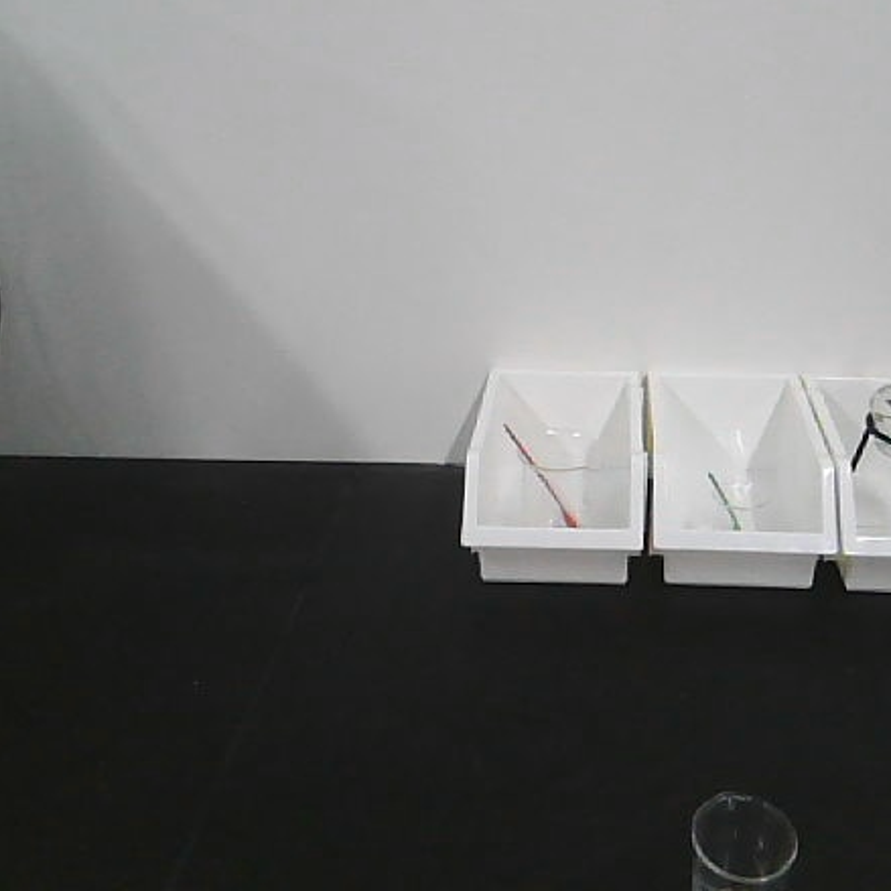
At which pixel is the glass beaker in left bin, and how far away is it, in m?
(557, 459), 1.041 m
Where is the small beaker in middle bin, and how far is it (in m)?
(731, 500), 0.979 m
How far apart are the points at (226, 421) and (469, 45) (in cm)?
47.3
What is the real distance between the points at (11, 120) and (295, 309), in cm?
31.0
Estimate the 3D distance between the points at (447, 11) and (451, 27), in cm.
1.4
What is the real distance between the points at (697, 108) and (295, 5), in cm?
37.5
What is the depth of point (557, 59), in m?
0.904
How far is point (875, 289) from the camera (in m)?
0.982
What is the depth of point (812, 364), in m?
1.010
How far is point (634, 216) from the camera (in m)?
0.960
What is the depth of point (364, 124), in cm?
93.4
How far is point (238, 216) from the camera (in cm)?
97.3
